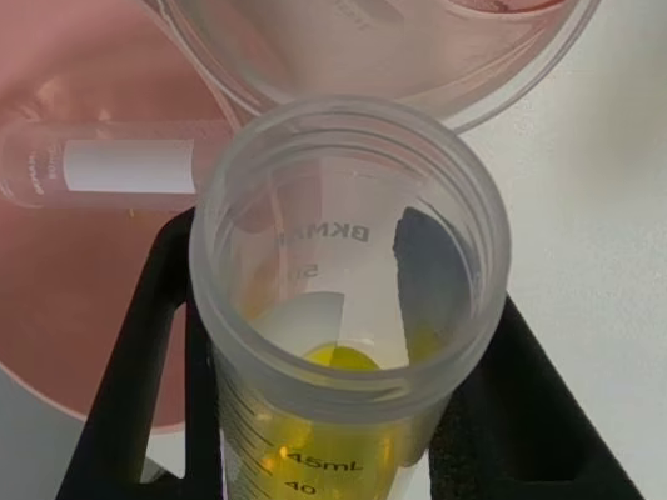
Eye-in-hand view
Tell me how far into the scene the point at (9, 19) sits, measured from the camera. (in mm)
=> Its depth is about 243 mm.
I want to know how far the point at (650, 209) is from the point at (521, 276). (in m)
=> It comes to 0.044 m.
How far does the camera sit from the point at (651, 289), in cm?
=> That's 24.4 cm.
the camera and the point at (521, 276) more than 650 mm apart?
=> no
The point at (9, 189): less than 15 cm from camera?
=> no
